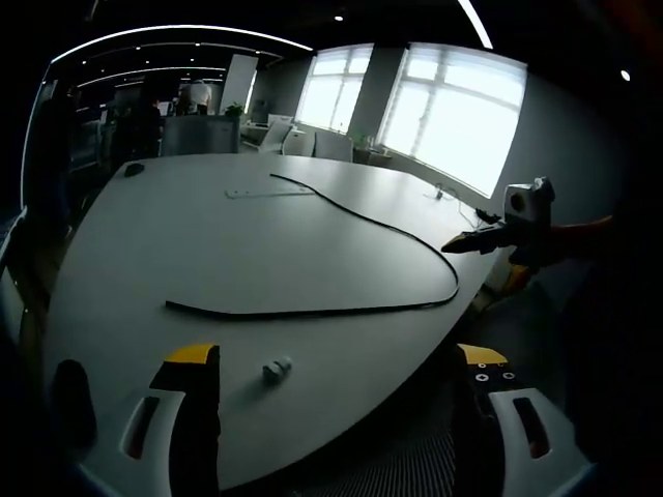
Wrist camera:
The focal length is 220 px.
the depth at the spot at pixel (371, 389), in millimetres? The spot at pixel (371, 389) is at a depth of 222 millimetres.
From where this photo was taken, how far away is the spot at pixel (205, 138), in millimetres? The spot at pixel (205, 138) is at a depth of 889 millimetres.
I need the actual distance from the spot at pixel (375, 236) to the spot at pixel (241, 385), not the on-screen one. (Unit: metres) Measured in 3D, the distance from the spot at pixel (375, 236) to the spot at pixel (241, 385) is 0.48 metres.
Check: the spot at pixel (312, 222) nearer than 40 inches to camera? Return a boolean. True
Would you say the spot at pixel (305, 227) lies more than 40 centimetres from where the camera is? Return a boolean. True
